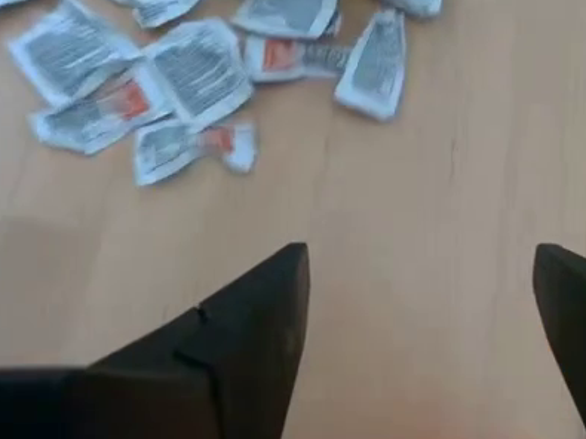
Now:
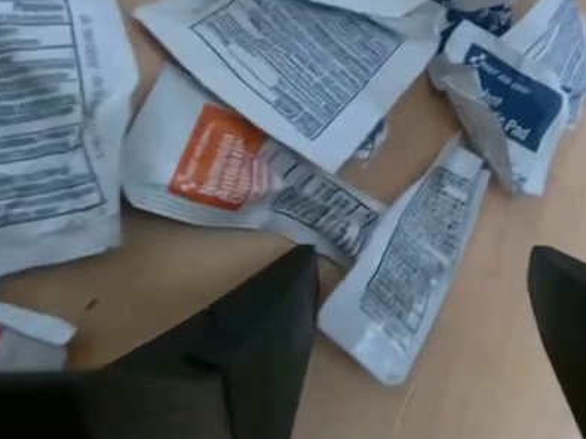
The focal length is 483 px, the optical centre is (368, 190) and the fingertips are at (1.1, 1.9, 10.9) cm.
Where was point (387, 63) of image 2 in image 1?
out of view
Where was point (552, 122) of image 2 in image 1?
out of view
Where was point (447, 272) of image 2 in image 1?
[398, 64]
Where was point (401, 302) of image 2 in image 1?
[375, 85]
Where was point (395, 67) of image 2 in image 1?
out of view
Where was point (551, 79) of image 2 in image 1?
out of view
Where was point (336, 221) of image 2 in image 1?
[332, 61]
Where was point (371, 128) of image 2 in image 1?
[329, 18]
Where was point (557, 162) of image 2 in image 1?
out of view
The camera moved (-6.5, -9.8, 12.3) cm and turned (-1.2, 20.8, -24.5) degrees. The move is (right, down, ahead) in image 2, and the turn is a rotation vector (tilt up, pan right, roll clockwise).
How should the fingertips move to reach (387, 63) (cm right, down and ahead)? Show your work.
In image 1: out of view, so can't triangulate
Estimated depth ~ 10.4 cm
Right of the camera = (x - centre x) * depth / focal length = (387 - 368) * 10.4 / 483 = 0.4 cm
Down from the camera = (y - centre y) * depth / focal length = (63 - 190) * 10.4 / 483 = -2.7 cm
Offset = (right, down, depth) - fingertips = (0.4, -2.7, 10.4) - (1.1, 1.9, 10.9) = (-0.7, -4.6, -0.5) cm
Between the fingers? no
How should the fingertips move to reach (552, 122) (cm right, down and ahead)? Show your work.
In image 1: out of view, so can't triangulate
Estimated depth ~ 13.4 cm
Right of the camera = (x - centre x) * depth / focal length = (552 - 368) * 13.4 / 483 = 5.1 cm
Down from the camera = (y - centre y) * depth / focal length = (122 - 190) * 13.4 / 483 = -1.9 cm
Offset = (right, down, depth) - fingertips = (5.1, -1.9, 13.4) - (1.1, 1.9, 10.9) = (4.0, -3.8, 2.5) cm
Between the fingers? no
